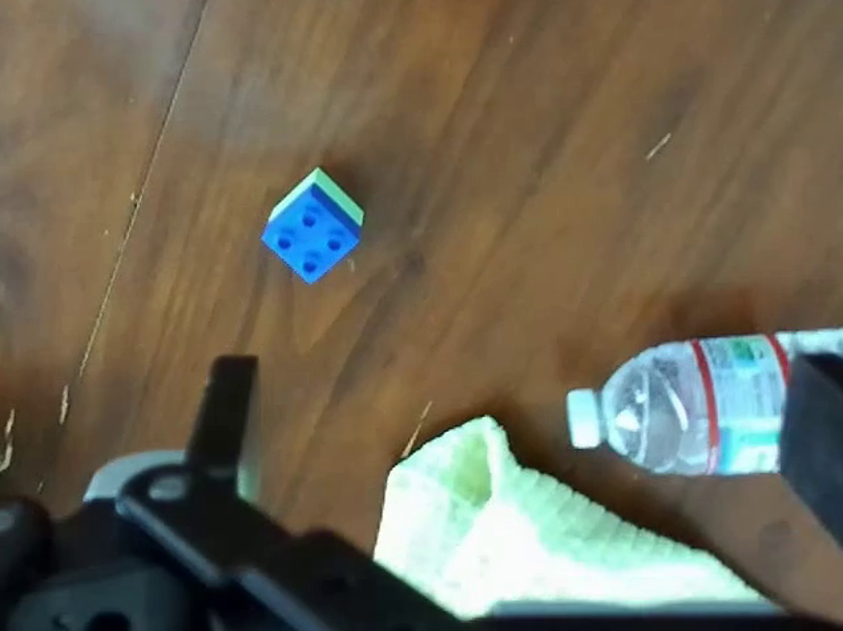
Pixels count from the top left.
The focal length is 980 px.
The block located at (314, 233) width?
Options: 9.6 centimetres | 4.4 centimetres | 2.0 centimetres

4.4 centimetres

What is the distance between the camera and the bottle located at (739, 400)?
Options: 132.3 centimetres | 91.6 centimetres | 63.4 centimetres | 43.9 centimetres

43.9 centimetres

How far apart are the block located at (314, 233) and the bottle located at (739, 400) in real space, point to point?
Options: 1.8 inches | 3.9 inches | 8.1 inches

8.1 inches

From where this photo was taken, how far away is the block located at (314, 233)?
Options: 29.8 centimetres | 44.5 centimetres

44.5 centimetres

